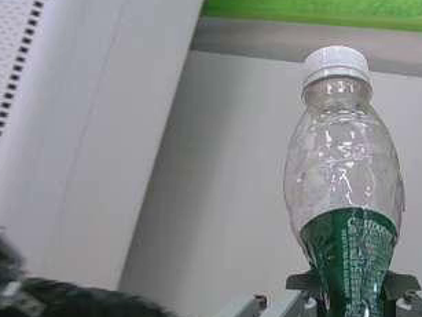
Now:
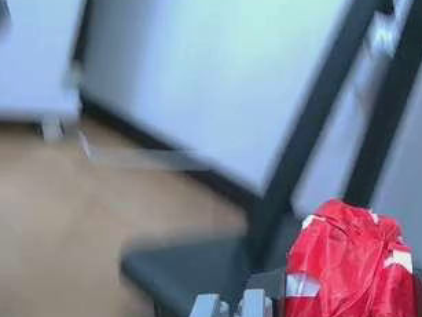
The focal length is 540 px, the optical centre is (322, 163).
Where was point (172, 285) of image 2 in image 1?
out of view
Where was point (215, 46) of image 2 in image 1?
[273, 248]
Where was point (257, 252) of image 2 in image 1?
out of view
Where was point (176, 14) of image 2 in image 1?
[226, 214]
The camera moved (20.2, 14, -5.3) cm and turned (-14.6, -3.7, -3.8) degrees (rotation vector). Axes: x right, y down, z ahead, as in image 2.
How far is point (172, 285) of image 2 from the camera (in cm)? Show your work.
In image 1: out of view, so can't triangulate
Depth by eye ≈ 60.5 cm
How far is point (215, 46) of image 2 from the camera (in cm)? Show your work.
In image 1: (273, 248)
Lens distortion: small
Corrected for the turn = (273, 248) rotated by (14.6, 3.7, 3.8) degrees = (307, 107)
Parallax in x = 307 - 215 = 92 px
Pixels from centre = 307 - 322 = -15 px
Depth = (focal length * move right - pixels from centre * move ahead) / parallax = (540 * 20.2 - (-15) * (-5.3)) / 92 = (10908 - 79.5) / 92 = 10828.5 / 92 = 117.7 cm
